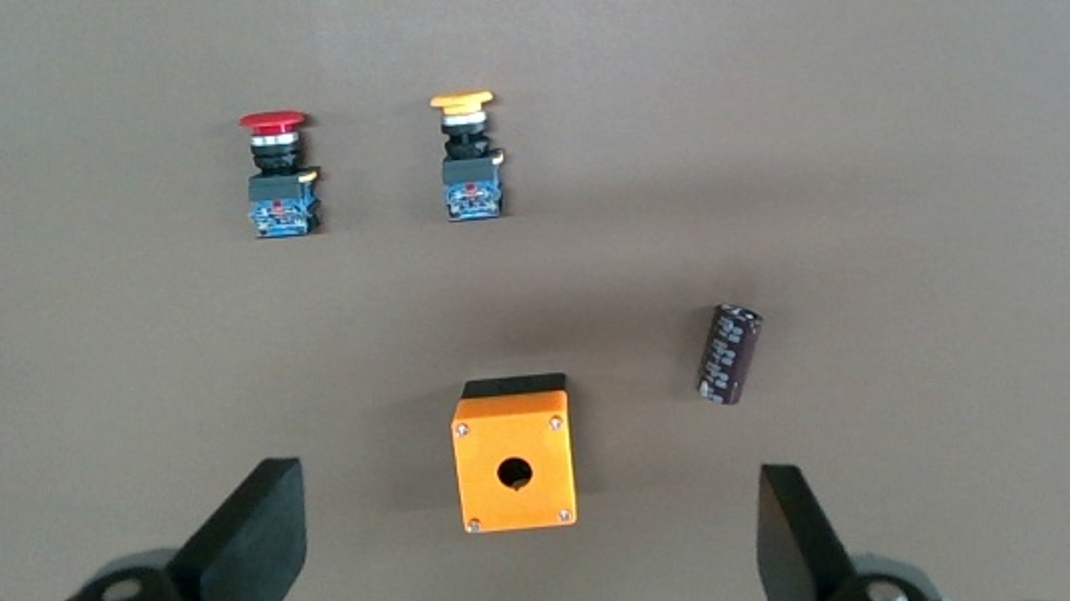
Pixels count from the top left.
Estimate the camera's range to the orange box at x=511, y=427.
Close to 481 millimeters.
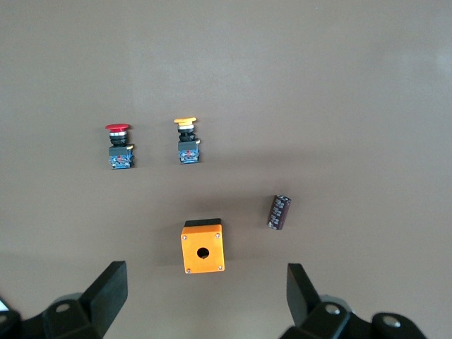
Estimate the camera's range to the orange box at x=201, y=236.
Close to 481 millimeters.
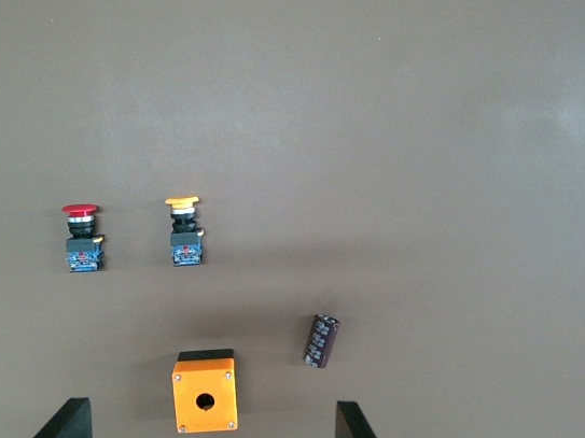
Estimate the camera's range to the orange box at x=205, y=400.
Close to 505 millimeters.
